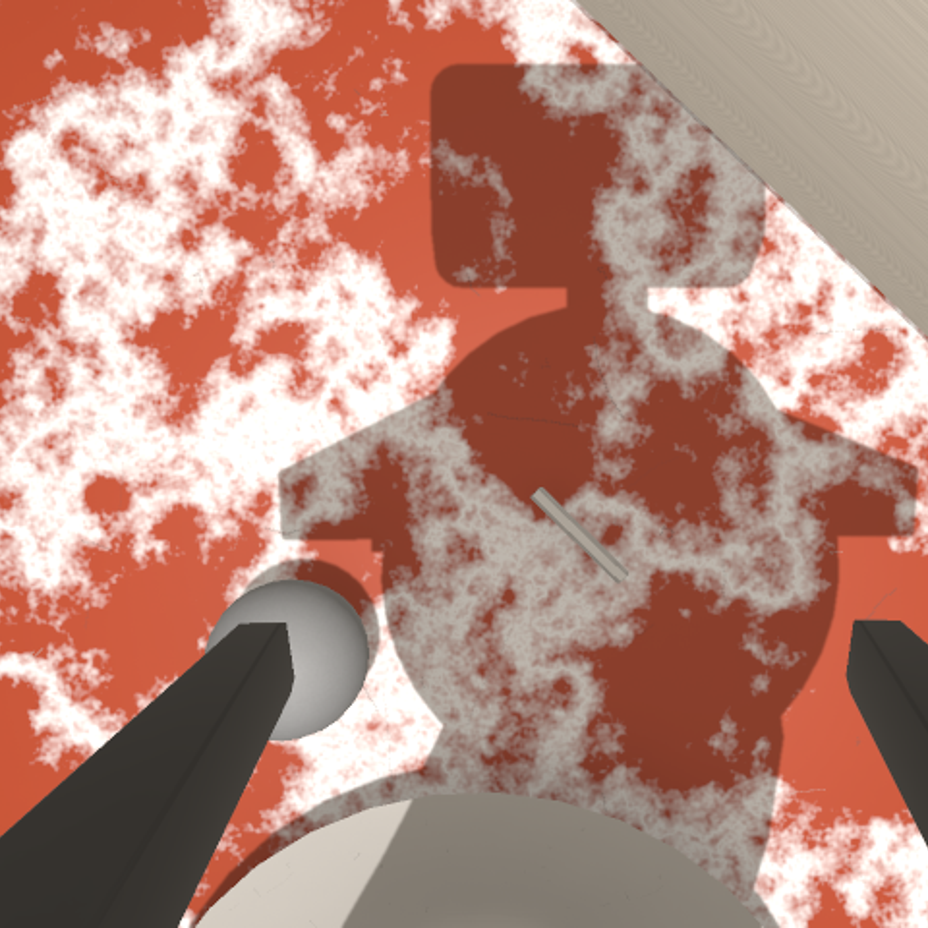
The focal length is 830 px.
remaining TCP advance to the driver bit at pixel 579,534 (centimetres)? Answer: 15.1 centimetres.
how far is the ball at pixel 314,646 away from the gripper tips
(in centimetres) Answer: 14.8 centimetres.
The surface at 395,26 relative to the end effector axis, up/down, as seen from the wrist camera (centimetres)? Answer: Up by 8.4 centimetres.
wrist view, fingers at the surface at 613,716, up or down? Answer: Down.
